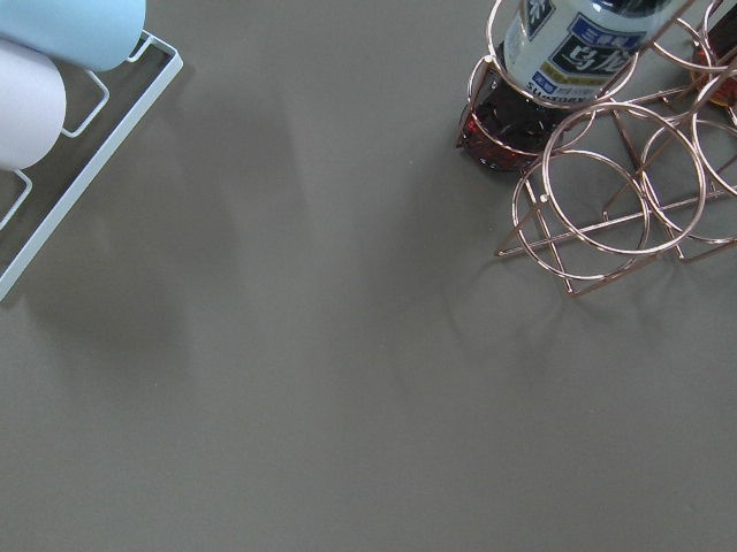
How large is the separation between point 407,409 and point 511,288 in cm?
11.6

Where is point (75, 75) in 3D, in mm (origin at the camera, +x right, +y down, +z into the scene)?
(-232, -161, 421)

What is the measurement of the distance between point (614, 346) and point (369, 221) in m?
0.20

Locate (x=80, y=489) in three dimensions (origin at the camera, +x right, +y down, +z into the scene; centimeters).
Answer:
(-19.2, 14.0, 35.4)

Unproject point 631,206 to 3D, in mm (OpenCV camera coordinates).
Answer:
(198, -55, 404)

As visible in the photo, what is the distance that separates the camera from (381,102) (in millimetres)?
420

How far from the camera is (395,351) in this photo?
0.38 meters

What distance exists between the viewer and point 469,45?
1.422ft

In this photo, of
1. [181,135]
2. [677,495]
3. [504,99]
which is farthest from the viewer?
[181,135]

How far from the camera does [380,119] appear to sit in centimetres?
41.7

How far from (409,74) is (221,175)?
0.17m

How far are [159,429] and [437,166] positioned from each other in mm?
274

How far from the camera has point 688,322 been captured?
0.39 metres

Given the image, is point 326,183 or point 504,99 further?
point 326,183

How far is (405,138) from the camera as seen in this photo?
0.41 meters

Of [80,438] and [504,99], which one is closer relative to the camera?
[504,99]

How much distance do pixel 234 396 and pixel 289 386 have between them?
0.126ft

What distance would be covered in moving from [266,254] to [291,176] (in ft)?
0.21

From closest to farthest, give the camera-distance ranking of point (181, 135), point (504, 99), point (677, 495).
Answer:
point (504, 99)
point (677, 495)
point (181, 135)

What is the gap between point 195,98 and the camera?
0.42 metres

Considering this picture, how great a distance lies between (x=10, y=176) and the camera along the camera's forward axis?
403mm

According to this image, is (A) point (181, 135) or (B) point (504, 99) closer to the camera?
(B) point (504, 99)

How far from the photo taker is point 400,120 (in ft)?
1.37
